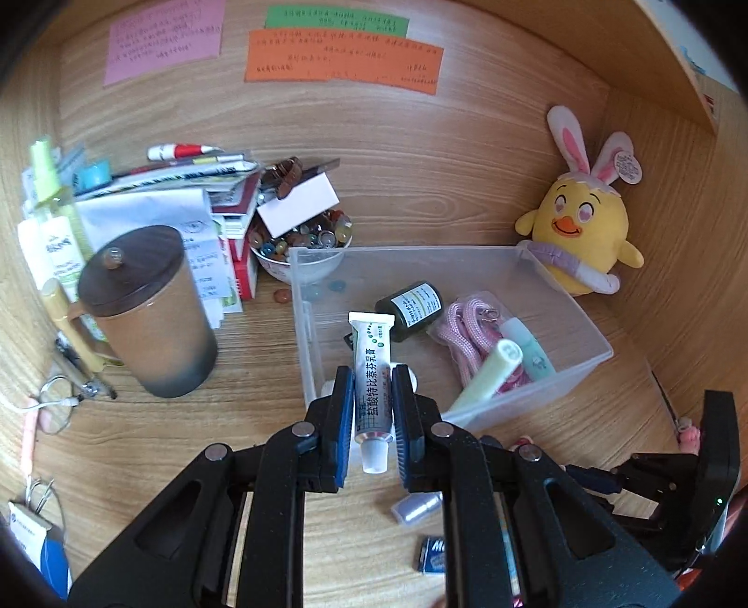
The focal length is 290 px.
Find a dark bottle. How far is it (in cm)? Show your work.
Position in the image: (413, 306)
Endpoints: (400, 290), (422, 329)
Apparent size = √((422 − 400)² + (329 − 290)²) = 45 px
Physical size ≈ 3.9 cm
Distance from the camera = focal length × physical size ÷ apparent size = 290 × 3.9 ÷ 45 = 25.1 cm
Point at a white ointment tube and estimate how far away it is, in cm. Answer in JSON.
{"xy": [372, 374], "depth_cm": 11.9}
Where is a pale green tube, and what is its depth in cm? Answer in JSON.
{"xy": [491, 374], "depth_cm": 13.6}
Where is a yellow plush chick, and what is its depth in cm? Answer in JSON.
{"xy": [579, 233], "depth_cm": 29.7}
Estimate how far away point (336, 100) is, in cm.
24.6
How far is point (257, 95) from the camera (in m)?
0.219
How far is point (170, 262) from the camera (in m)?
0.139
